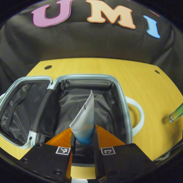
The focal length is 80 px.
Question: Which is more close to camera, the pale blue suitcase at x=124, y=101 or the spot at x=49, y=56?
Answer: pale blue suitcase at x=124, y=101

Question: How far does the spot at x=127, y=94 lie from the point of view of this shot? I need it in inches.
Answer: 13.2

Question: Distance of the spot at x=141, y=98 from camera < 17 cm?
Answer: no

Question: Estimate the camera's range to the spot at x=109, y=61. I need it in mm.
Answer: 550

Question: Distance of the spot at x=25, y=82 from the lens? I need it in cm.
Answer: 28.9

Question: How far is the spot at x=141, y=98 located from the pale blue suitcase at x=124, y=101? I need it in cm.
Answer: 16.7

